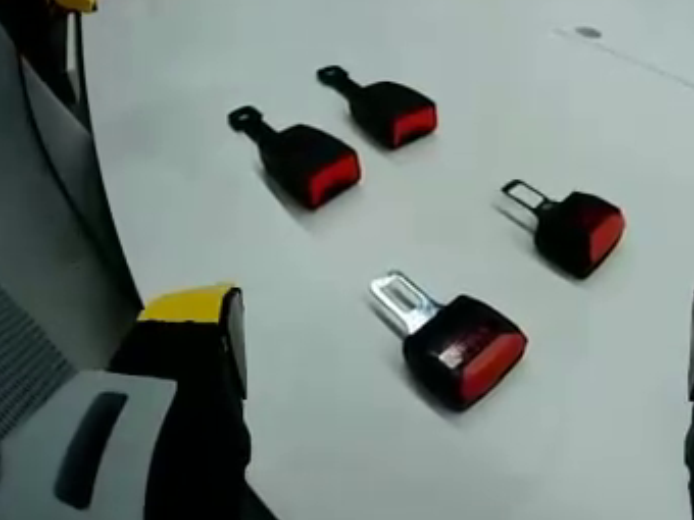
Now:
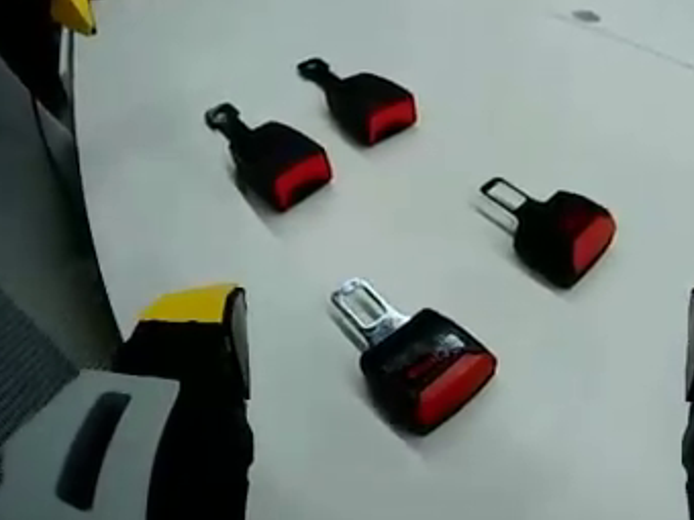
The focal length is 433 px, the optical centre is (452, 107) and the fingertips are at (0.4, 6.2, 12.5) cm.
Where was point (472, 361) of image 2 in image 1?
[507, 341]
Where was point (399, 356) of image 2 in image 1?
[441, 338]
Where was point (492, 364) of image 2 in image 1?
[524, 343]
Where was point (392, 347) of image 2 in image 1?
[433, 331]
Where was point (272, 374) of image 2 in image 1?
[313, 361]
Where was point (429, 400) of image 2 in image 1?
[470, 377]
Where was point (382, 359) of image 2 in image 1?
[425, 342]
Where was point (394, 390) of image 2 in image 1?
[437, 370]
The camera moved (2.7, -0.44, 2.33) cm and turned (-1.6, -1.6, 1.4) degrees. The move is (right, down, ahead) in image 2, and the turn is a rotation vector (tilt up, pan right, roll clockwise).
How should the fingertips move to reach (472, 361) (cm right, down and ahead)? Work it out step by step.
In image 1: (507, 341)
Lens distortion: too large to triangulate
Estimated depth ≈ 17.3 cm
Right of the camera ≈ 0.9 cm
Down from the camera ≈ 11.6 cm
Offset = (right, down, depth) - fingertips = (0.9, 11.6, 17.3) - (0.4, 6.2, 12.5) = (0.5, 5.4, 4.8) cm
Between the fingers? no
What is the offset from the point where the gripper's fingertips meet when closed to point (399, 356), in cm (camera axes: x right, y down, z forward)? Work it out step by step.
In image 1: (441, 338)
Lens distortion: too large to triangulate
Estimated depth ≈ 17.3 cm
Right of the camera ≈ -2.4 cm
Down from the camera ≈ 11.4 cm
Offset = (right, down, depth) - fingertips = (-2.4, 11.4, 17.3) - (0.4, 6.2, 12.5) = (-2.8, 5.2, 4.8) cm
Between the fingers? no
